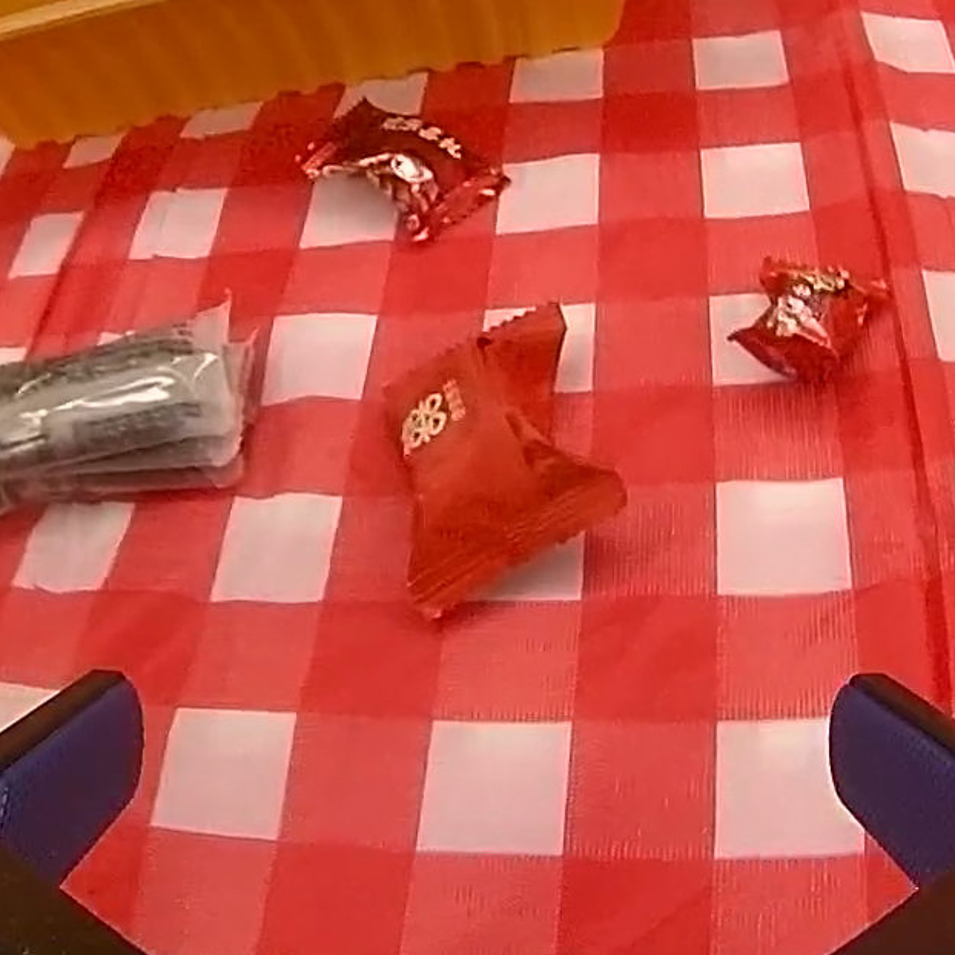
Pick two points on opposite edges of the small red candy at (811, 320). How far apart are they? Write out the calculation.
Physical size: about 2.3 cm
Edges: (766, 300), (858, 342)
Size in the image = sqrt((858 - 766)^2 + (342 - 300)^2) = 101 px
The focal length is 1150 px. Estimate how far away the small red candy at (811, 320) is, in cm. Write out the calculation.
Distance = focal length * physical size / size in the image = 1150 * 2.3 / 101 = 26.2 cm
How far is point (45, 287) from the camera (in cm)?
33.3
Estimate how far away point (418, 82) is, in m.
0.360
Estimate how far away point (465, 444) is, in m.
0.236
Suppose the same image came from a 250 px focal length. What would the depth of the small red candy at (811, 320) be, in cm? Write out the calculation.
Distance = focal length * physical size / size in the image = 250 * 2.3 / 101 = 5.7 cm
